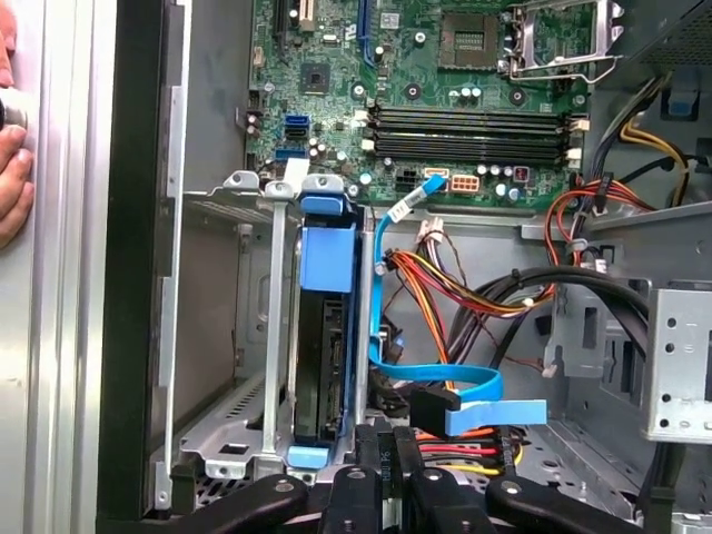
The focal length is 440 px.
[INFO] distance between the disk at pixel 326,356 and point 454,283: 4 inches.
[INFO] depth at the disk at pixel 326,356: 7 inches.
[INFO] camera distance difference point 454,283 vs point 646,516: 4 inches.
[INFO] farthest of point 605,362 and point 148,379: Point 605,362.
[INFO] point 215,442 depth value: 8 inches.
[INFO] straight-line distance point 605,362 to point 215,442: 9 inches.
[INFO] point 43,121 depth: 14 inches.
